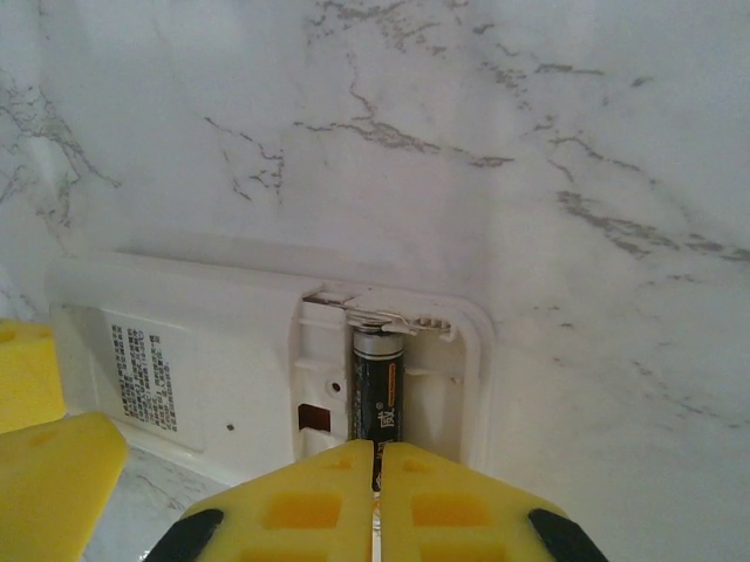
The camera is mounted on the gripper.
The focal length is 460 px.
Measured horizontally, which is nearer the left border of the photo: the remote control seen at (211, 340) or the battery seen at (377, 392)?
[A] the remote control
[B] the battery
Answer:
A
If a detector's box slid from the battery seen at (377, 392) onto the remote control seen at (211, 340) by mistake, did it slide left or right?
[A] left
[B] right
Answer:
A
